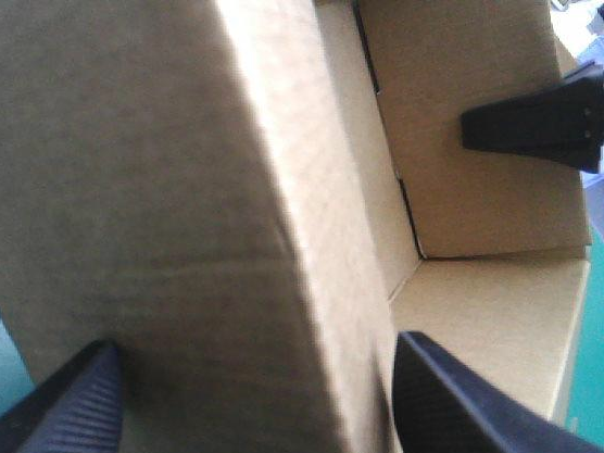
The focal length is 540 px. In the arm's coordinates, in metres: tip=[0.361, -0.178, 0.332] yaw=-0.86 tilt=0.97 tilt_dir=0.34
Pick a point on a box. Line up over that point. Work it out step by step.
Box: at (180, 181)
Going straight down, the gripper lands at: (259, 374)
Gap right in the picture ~ -0.034 m
Gap up in the picture ~ 0.019 m
Picture right, in the arm's axes = (cos(yaw), sin(yaw)) = (cos(-0.86), sin(-0.86)) = (0.652, -0.758)
Picture up, in the arm's axes = (-sin(yaw), cos(yaw)) = (0.758, 0.652)
Move = gap right * picture right + gap up * picture up = -0.034 * (0.652, -0.758) + 0.019 * (0.758, 0.652) = (-0.008, 0.038) m
Goal = tip + move = (0.361, -0.178) + (-0.008, 0.038) = (0.353, -0.140) m
Distance to move = sqrt((-0.008)**2 + 0.038**2) = 0.039 m
Lined up before moving (within 0.02 m)? 0.039 >= 0.02, so no
